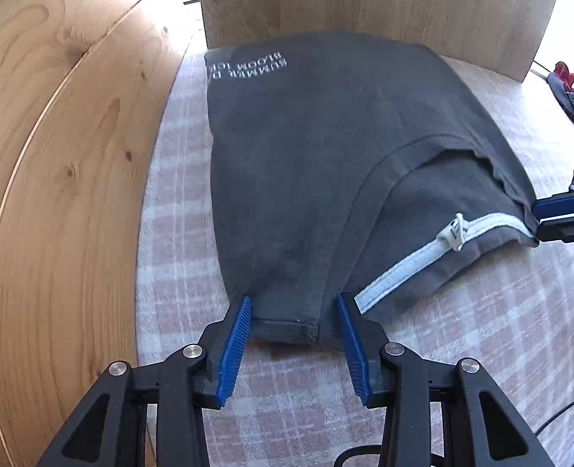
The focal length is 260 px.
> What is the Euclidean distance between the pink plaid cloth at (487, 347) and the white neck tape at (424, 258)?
The distance separating the pink plaid cloth at (487, 347) and the white neck tape at (424, 258) is roughly 7 centimetres.
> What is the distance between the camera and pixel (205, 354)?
In this image, the depth of pixel (205, 354) is roughly 7 centimetres.
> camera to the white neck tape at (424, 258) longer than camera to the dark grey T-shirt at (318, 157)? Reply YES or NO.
NO
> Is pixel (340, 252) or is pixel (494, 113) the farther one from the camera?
Looking at pixel (340, 252) and pixel (494, 113), the one further back is pixel (494, 113).
